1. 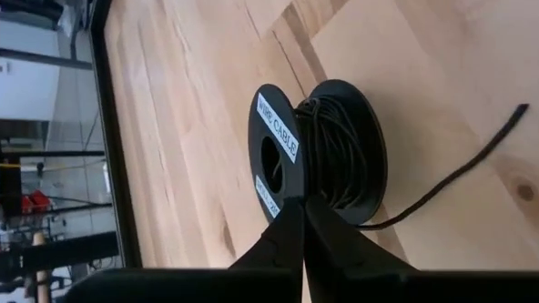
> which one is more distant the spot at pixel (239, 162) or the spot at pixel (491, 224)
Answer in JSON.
{"estimate": "spot at pixel (239, 162)"}
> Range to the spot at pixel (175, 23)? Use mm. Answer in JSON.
{"estimate_mm": 300}
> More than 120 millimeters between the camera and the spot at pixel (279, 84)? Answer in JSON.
{"estimate": true}
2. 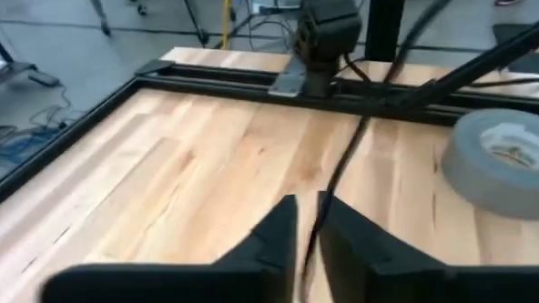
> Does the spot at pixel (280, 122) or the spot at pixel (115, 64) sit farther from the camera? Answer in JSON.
{"estimate": "spot at pixel (115, 64)"}
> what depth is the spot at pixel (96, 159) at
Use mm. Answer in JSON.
{"estimate_mm": 457}
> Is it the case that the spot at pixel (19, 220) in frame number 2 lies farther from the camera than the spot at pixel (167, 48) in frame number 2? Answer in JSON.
{"estimate": false}
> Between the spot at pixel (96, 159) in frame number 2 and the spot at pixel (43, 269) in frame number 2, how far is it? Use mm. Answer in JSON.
{"estimate_mm": 176}
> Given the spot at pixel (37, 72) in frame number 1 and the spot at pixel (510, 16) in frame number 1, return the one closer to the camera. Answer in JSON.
{"estimate": "spot at pixel (510, 16) in frame number 1"}
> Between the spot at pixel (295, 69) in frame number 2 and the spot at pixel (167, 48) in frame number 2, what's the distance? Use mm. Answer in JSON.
{"estimate_mm": 2433}
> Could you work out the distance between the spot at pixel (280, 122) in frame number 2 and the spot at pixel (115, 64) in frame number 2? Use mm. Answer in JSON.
{"estimate_mm": 2512}
